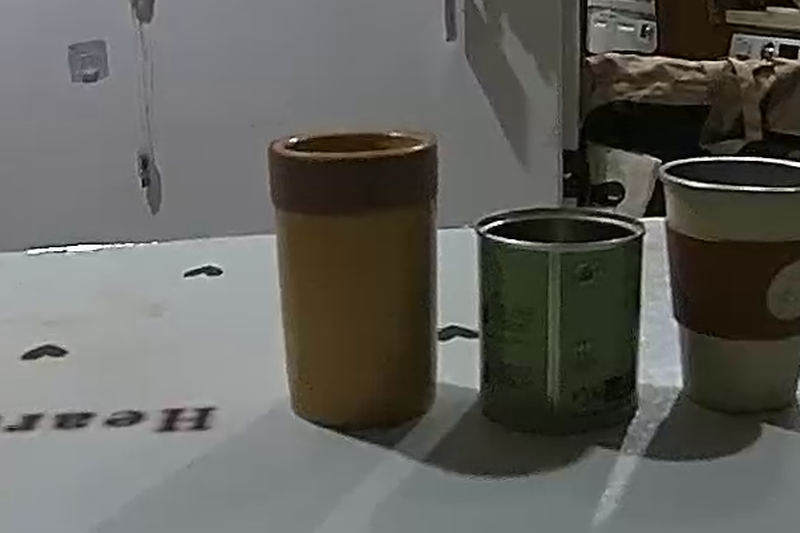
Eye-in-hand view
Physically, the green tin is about 4 in in length.
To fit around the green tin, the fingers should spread 3 in.
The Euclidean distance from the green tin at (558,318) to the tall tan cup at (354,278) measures 3 in.
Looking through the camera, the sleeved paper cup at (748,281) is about 16 in away.
